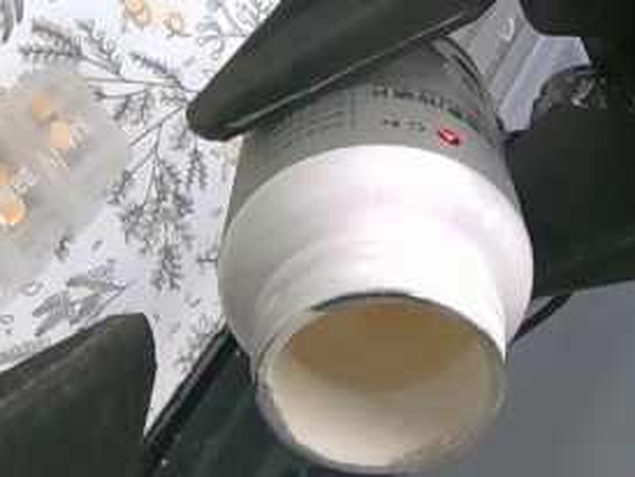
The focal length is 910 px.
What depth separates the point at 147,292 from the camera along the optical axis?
34.0 centimetres

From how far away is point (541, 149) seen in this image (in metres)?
0.20

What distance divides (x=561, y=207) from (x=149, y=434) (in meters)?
0.21

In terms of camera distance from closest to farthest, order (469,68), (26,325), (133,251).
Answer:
(469,68), (26,325), (133,251)

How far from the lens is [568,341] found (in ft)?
2.00

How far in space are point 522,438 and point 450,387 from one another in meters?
0.45

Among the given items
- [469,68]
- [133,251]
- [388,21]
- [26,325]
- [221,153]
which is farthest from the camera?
[221,153]

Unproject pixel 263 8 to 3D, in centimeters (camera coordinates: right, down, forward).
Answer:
(-2.3, -10.1, 40.1)

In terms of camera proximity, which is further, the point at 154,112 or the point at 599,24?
the point at 154,112

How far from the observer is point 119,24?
1.117ft

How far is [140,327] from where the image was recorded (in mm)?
147

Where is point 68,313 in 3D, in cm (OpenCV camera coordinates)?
(-8.2, 2.5, 31.4)

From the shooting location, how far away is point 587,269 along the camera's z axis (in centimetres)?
16.9

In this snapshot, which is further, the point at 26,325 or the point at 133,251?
the point at 133,251

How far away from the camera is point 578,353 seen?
618mm

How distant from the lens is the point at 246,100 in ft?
0.50

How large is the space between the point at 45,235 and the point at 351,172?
0.19 m

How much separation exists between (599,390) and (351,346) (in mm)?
564

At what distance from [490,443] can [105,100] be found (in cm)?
30.5

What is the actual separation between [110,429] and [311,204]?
0.04 m

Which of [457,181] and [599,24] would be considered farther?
[599,24]

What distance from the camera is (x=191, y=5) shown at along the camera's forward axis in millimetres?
368

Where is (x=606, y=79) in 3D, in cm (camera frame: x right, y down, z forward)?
(6.8, -3.7, 20.8)
